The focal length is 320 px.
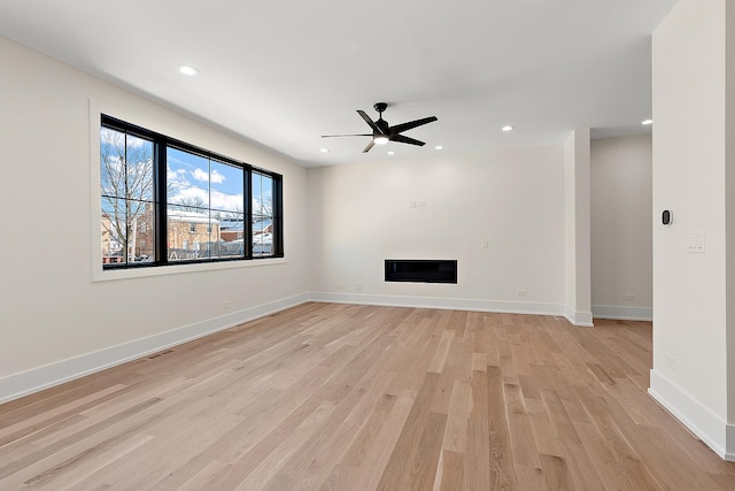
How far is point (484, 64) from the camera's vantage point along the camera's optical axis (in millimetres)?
2771

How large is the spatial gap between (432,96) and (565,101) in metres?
1.50

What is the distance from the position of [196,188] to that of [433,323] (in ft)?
12.2

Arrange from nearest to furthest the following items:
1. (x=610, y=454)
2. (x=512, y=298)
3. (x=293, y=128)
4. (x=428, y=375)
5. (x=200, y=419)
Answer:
1. (x=610, y=454)
2. (x=200, y=419)
3. (x=428, y=375)
4. (x=293, y=128)
5. (x=512, y=298)

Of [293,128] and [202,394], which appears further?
[293,128]

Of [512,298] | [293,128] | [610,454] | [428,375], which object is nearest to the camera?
[610,454]

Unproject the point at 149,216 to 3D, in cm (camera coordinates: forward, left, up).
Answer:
(360, 244, 32)

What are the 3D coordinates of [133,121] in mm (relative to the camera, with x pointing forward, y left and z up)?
(3295, 2396, 1271)

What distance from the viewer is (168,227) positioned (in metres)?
3.78

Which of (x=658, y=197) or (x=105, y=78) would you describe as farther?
(x=105, y=78)

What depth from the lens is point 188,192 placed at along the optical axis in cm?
410

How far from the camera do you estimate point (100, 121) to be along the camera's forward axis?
304 cm

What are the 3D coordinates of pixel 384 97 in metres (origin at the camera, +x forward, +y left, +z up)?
(3.37, -0.17, 1.55)

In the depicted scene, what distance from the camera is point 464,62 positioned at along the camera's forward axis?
2.73m

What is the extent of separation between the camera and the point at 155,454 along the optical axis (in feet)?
5.76

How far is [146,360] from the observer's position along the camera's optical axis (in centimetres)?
322

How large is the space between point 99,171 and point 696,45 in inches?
183

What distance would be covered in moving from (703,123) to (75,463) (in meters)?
3.97

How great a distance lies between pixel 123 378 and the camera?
277 cm

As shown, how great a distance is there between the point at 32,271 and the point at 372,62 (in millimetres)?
3220

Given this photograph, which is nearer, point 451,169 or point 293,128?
point 293,128

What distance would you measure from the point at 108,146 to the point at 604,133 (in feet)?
20.4

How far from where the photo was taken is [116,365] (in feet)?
10.1
